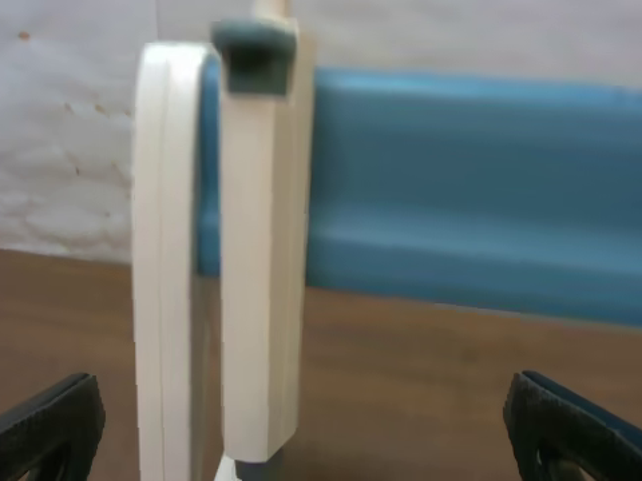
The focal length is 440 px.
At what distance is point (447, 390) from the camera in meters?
0.373

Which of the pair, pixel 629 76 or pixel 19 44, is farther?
pixel 19 44

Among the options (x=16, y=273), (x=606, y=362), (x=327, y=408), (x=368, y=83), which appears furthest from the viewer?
(x=16, y=273)

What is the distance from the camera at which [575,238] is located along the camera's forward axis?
0.430 feet

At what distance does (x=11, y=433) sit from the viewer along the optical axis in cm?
6.8

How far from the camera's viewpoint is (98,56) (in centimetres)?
41.8

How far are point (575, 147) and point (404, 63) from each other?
29.2 cm

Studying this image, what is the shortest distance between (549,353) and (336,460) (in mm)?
234

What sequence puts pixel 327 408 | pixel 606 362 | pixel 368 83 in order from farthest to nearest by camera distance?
pixel 606 362, pixel 327 408, pixel 368 83

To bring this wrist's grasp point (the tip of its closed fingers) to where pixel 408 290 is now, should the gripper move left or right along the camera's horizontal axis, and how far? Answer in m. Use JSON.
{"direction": "right", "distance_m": 0.031}

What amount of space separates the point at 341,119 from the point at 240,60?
0.039 meters

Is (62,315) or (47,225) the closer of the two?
(62,315)

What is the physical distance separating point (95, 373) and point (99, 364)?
11 mm

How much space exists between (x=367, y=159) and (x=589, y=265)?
0.236ft

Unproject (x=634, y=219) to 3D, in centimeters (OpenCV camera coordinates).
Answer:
(9.0, -0.6, 12.9)

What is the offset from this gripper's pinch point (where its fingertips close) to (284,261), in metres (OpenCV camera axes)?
(-0.007, -0.025, 0.024)

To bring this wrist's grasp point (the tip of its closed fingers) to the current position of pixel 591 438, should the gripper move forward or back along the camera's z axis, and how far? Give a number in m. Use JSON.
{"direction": "back", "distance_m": 0.026}

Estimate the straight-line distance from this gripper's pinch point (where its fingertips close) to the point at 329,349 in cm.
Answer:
31.9

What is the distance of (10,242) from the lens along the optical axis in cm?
53.2

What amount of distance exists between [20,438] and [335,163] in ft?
0.332

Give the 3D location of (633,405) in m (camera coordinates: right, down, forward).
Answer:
(0.256, 0.136, 0.367)

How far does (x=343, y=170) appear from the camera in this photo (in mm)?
135

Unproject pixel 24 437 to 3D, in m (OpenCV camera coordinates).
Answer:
(-0.049, 0.033, 0.070)

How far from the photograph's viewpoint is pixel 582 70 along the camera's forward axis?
37.5 cm

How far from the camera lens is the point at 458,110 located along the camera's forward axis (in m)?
0.129

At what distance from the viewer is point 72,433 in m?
0.082

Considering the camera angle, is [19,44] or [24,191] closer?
[19,44]
